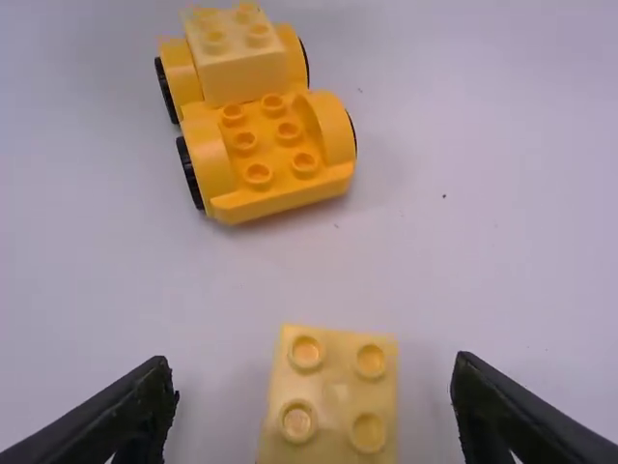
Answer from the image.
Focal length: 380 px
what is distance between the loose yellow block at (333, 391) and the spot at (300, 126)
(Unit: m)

0.090 m

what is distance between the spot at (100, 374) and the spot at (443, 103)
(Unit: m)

0.181 m

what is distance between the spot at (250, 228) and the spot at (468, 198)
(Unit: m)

0.088 m

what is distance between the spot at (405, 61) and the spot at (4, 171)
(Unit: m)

0.192 m

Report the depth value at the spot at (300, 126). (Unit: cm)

13.6 cm

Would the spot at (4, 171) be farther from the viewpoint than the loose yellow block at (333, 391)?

yep

